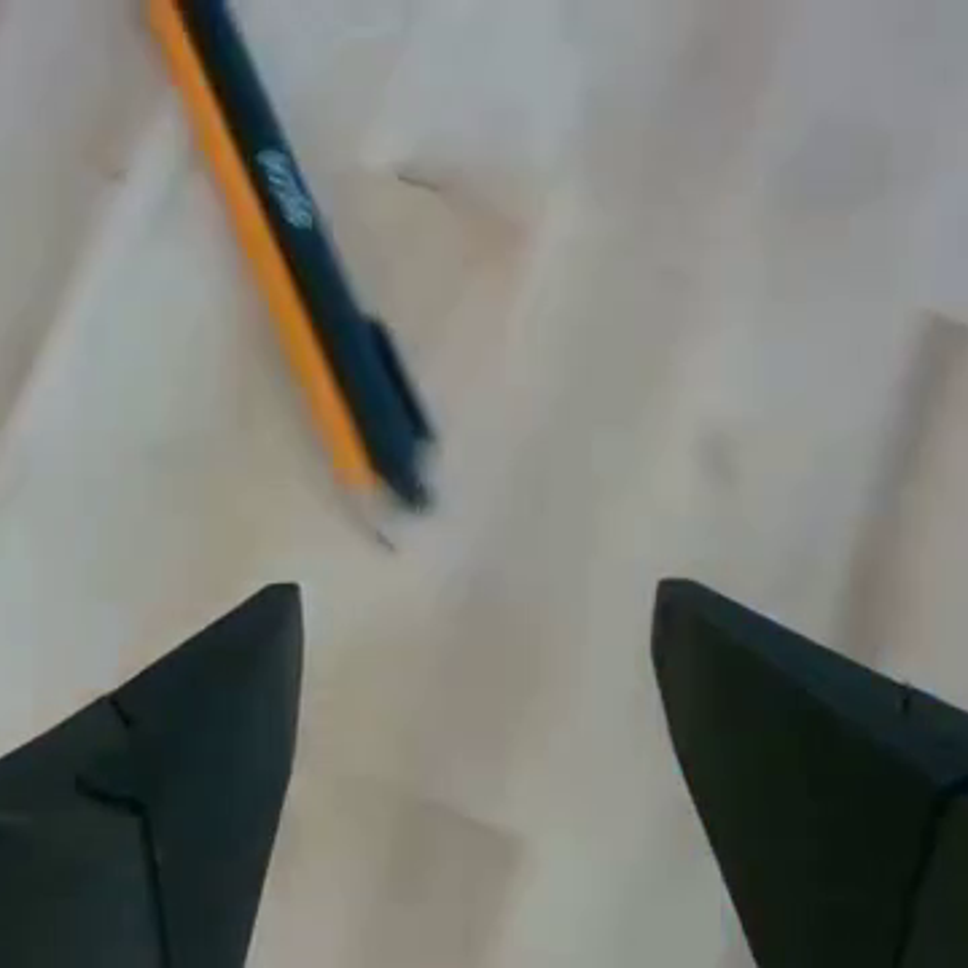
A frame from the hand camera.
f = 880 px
Side offset from my fingertips to the pencil seen at (302, 334)?
[A] right by 3.5cm [B] left by 3.5cm
Answer: B
Camera-to-pencil seen at (302, 334) range?
[A] 10.0cm [B] 5.5cm [C] 3.0cm [D] 18.3cm
Answer: D
Looking through the wrist camera, do I go up or down to face the pencil seen at (302, 334) head-on?
[A] up [B] down
Answer: A
